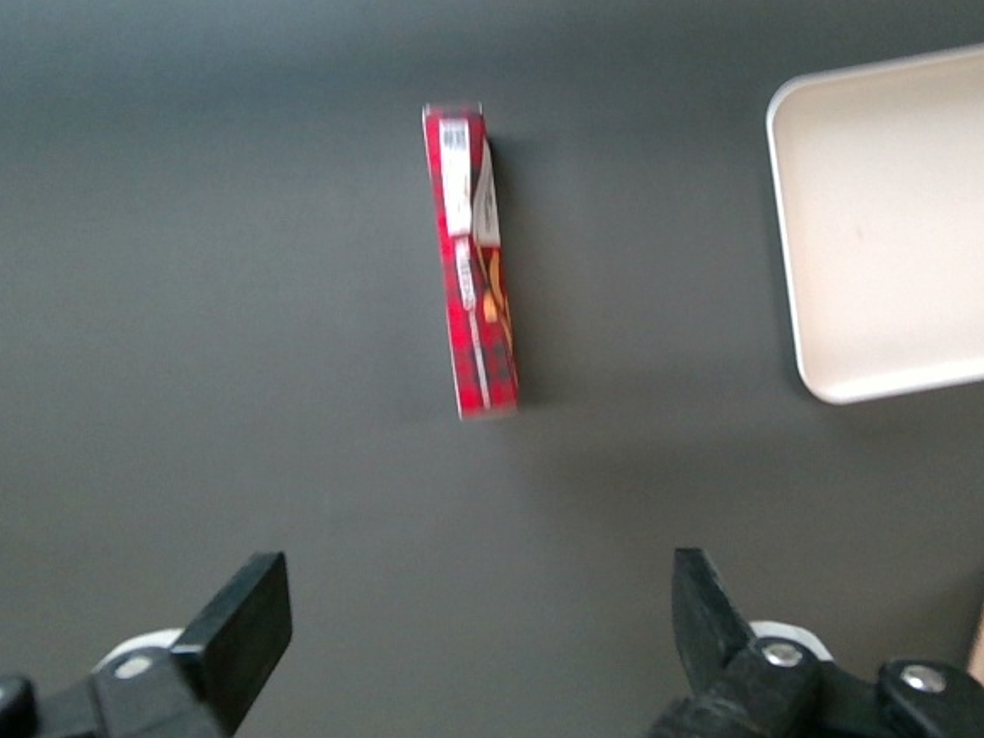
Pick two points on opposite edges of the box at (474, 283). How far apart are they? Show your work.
Physical span ~ 20.7 cm
Endpoints: (453, 111), (490, 412)
Apparent span = sqrt((490 - 453)**2 + (412 - 111)**2) = 303 px
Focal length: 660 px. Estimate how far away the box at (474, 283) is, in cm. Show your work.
Distance from the camera = focal length * physical span / apparent span = 660 * 20.7 / 303 = 45.1 cm
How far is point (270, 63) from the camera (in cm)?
53.6
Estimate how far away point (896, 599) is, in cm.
57.7
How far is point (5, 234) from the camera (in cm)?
55.1
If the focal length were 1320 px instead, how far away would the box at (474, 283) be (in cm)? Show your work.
Distance from the camera = focal length * physical span / apparent span = 1320 * 20.7 / 303 = 90.2 cm
